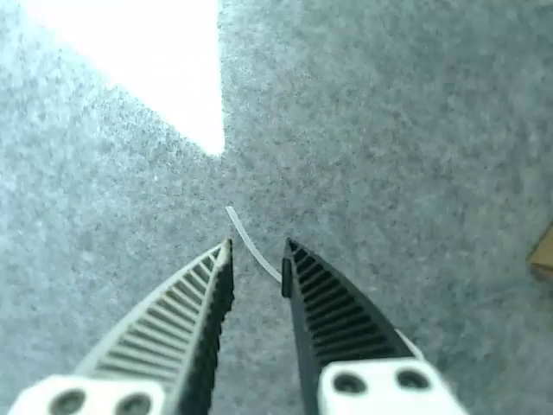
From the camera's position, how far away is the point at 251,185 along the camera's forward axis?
0.19 meters

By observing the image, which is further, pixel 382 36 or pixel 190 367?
pixel 382 36

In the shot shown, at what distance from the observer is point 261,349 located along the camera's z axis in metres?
0.19

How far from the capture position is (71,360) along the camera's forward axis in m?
0.20

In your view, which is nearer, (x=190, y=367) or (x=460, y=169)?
(x=190, y=367)

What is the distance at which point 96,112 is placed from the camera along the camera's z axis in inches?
7.94

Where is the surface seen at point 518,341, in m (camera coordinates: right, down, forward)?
(0.122, 0.065, 0.196)

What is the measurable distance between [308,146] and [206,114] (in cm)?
5.6

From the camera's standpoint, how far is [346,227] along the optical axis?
7.62 inches

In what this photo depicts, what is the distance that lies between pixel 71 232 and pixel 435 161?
7.39 inches

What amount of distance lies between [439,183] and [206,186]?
4.61 inches

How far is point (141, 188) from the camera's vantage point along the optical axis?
0.20 m

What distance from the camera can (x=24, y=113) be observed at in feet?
0.65

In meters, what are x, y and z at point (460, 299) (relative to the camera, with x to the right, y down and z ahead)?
(0.092, 0.044, 0.195)

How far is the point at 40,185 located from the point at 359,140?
0.533 ft

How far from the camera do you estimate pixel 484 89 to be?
0.20m

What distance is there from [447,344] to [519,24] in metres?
0.16

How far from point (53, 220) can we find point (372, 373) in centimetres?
18.1

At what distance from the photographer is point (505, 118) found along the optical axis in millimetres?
197

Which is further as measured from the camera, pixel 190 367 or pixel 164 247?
pixel 164 247

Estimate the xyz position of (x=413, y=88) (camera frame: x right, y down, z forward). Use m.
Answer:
(0.069, -0.061, 0.195)
